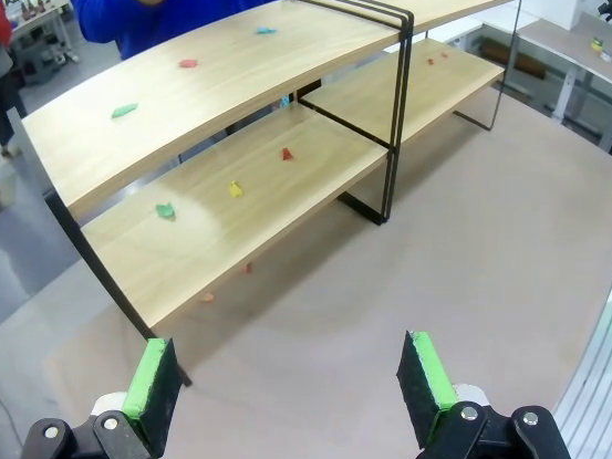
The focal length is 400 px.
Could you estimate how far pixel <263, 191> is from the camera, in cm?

51.1 cm

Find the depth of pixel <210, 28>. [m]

0.445 m

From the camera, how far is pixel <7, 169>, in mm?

2384 mm

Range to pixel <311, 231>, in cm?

67.1 cm

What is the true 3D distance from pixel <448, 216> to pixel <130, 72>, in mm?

554 mm

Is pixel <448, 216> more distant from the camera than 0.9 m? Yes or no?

No

